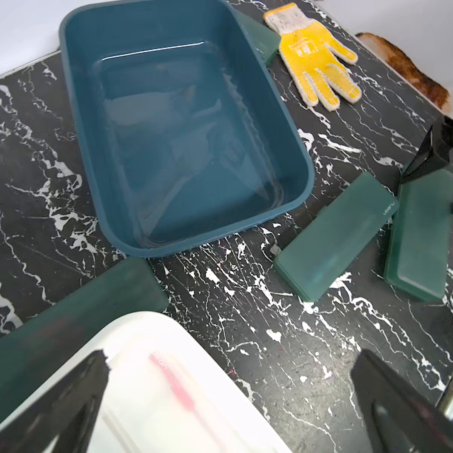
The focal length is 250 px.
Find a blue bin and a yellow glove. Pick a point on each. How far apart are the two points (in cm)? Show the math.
Blue bin: pixel (197, 161), depth ≈ 36.9 cm
Yellow glove: pixel (307, 46), depth ≈ 47.4 cm
Difference in the image plane ≈ 29.6 cm
Depth difference = 47.4 − 36.9 = 10.5 cm
Total distance = √(difference in the image plane² + depth difference²) = √(29.6² + 10.5²) = 31.4 cm
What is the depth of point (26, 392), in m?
0.24
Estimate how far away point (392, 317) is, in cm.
33.6
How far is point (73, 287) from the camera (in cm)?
29.7
